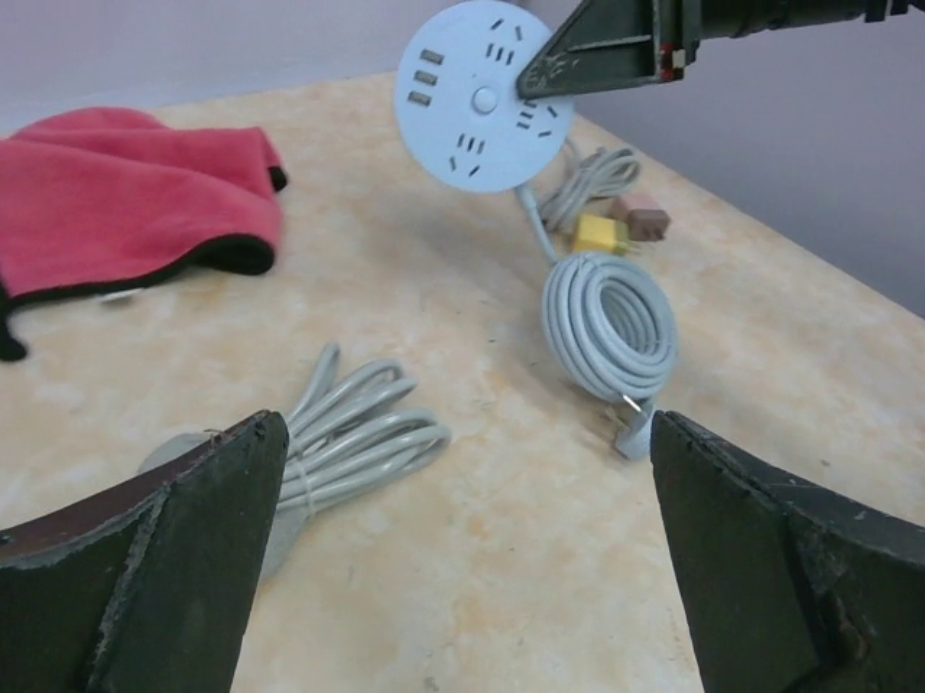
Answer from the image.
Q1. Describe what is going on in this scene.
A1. A gripper at the top right is holding up a round white item with slots in it above a beige, marbled-looking surface. Bundled pale cables, a small yellow block-like item and a pinkish-red piece of fabric lie on the surface. The dark jaws of a second gripper show at the bottom corners.

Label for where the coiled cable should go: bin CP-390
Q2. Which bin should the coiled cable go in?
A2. Bin CP-390

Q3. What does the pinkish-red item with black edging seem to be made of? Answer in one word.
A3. Fabric

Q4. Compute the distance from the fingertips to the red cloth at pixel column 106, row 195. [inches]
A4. 15.6 inches

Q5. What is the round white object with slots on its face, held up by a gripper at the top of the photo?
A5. A round power strip

